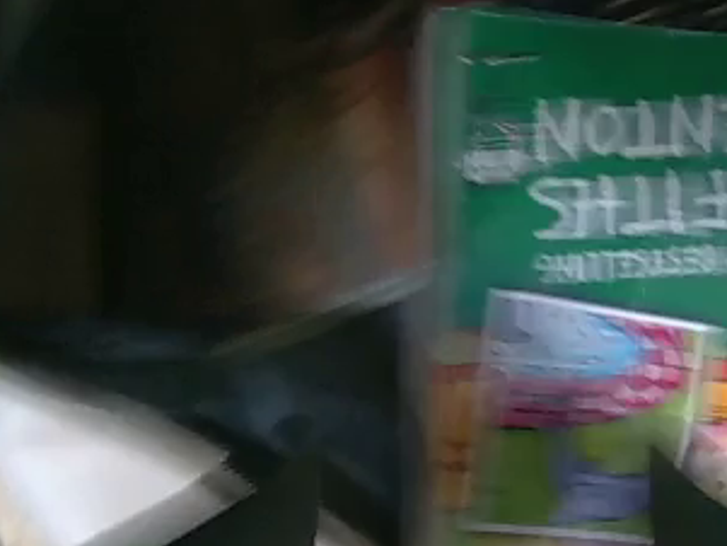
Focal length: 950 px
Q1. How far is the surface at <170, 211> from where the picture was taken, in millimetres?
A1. 238 mm

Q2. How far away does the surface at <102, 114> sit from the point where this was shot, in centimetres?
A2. 24.6 cm

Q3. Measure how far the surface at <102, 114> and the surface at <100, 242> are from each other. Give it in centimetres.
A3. 3.2 cm

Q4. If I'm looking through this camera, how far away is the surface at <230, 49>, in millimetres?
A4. 242 mm

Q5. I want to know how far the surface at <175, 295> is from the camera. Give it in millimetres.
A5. 235 mm

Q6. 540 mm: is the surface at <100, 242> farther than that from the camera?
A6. no

